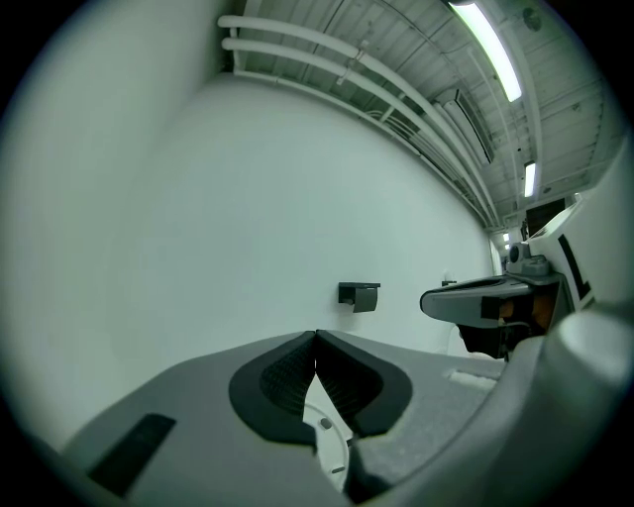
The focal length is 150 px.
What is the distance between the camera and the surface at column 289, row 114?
83.4 cm
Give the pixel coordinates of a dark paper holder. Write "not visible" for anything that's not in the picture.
column 359, row 294
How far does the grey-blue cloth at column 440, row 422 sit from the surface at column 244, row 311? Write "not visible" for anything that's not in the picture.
not visible
